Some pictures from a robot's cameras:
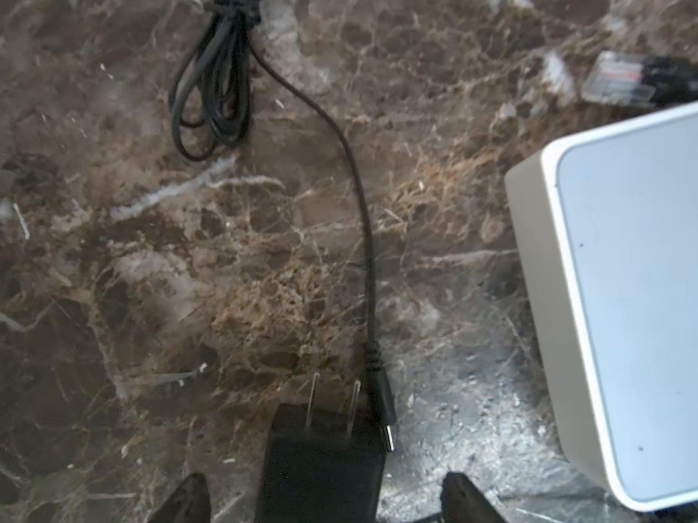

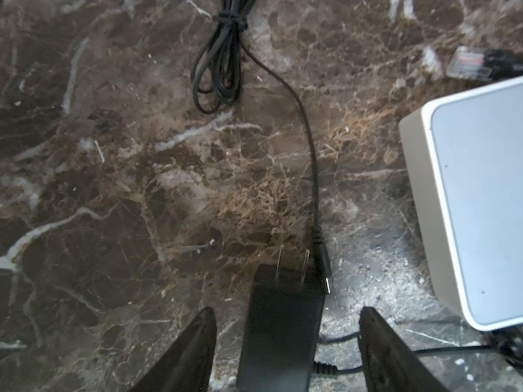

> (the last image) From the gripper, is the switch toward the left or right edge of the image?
right
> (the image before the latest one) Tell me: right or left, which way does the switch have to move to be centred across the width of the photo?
left
